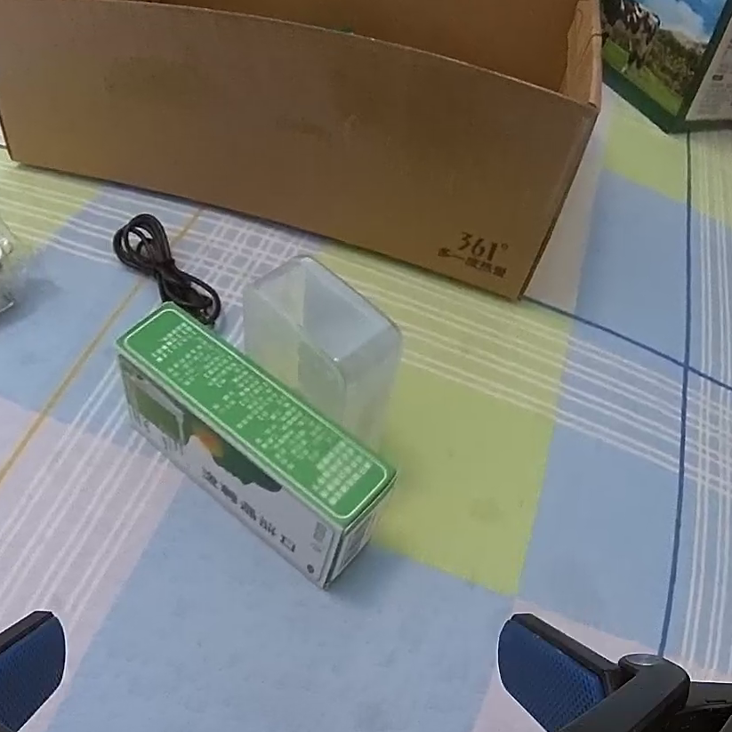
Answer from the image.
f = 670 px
the green picture carton at (241, 435) z distance from camera:
230 millimeters
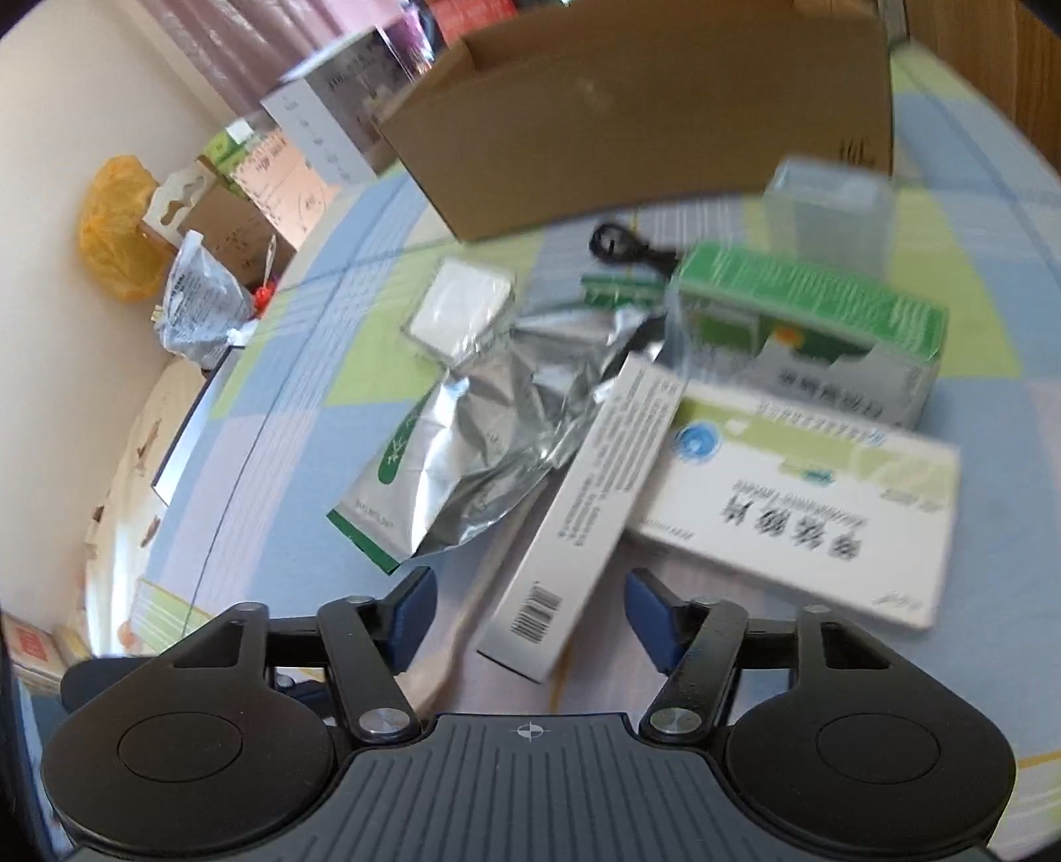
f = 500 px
the brown cardboard box at (558, 112) z distance from camera:
254 millimeters
